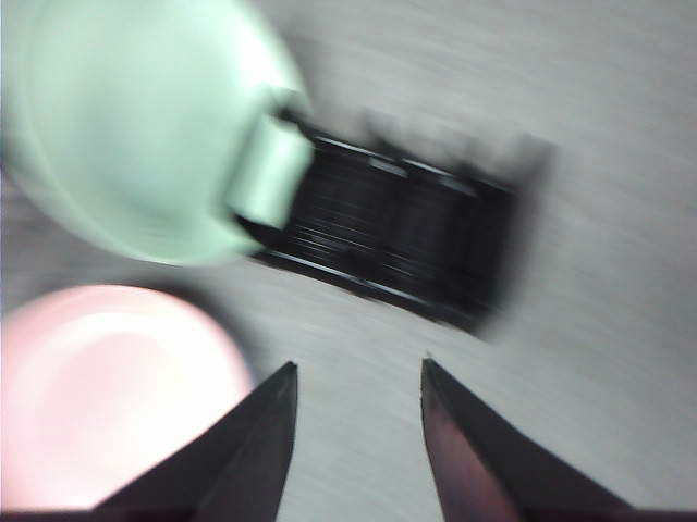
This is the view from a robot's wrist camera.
Camera frame vertical offset sign from the gripper axis for the green plate @ 132,131	up
end effector lateral offset to the rack @ 403,233	right 3.4 cm
remaining stroke from the fingertips to the green plate @ 132,131	23.6 cm
left or right from the fingertips to the green plate @ 132,131	left
forward gap from the gripper tips along the gripper's axis to the rack @ 403,233	24.5 cm
